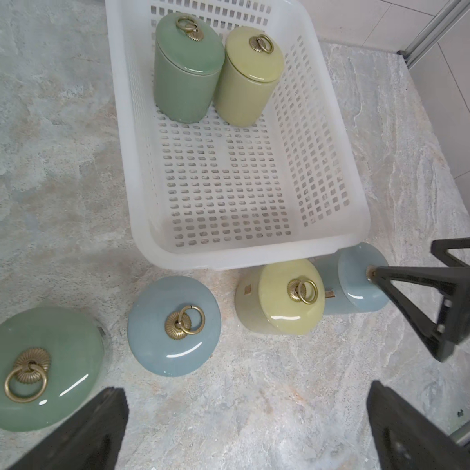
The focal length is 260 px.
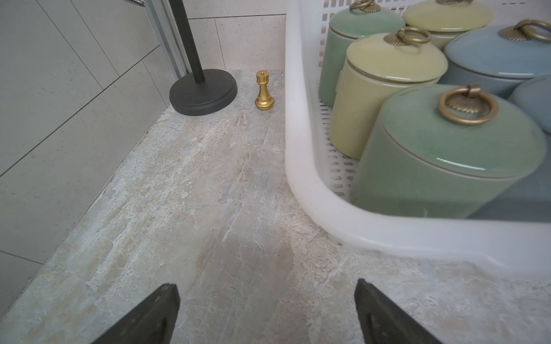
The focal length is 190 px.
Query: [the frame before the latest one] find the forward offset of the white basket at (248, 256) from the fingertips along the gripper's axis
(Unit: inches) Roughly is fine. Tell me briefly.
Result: 6 inches in the pointing direction.
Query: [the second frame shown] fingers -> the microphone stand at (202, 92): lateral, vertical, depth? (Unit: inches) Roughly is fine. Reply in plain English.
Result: 4 inches left, 3 inches up and 11 inches forward to reach the microphone stand at (202, 92).
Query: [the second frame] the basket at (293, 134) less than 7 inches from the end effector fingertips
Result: yes
